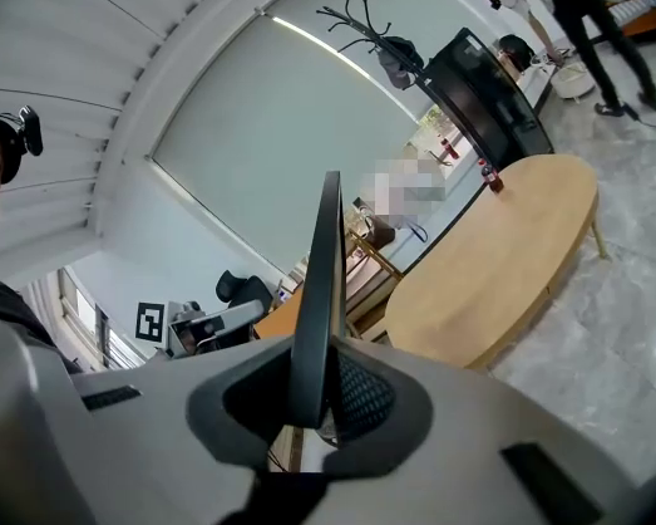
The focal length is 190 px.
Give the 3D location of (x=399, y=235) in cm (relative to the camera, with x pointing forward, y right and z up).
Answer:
(135.9, 53.2, 19.5)

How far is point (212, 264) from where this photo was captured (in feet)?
4.74

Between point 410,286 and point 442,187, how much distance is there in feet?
3.00

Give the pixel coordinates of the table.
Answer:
[504, 255]

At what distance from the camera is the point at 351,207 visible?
1.49 metres

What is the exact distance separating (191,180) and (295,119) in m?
1.06

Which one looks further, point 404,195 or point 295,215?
point 295,215

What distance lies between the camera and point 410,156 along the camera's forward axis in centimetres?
137.8

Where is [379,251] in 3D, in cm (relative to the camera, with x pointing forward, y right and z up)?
(141.0, 38.8, 7.8)

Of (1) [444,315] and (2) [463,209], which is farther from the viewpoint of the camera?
(2) [463,209]

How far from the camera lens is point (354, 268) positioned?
1.40 metres

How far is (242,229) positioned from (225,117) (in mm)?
982

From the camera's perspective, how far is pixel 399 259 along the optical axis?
1431 mm

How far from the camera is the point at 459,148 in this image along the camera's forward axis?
122.5 centimetres

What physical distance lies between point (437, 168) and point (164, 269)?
2479 millimetres

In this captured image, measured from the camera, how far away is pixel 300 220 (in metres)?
1.53

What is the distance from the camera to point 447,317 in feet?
1.82

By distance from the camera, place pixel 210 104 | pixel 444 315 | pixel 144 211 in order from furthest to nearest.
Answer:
1. pixel 144 211
2. pixel 210 104
3. pixel 444 315
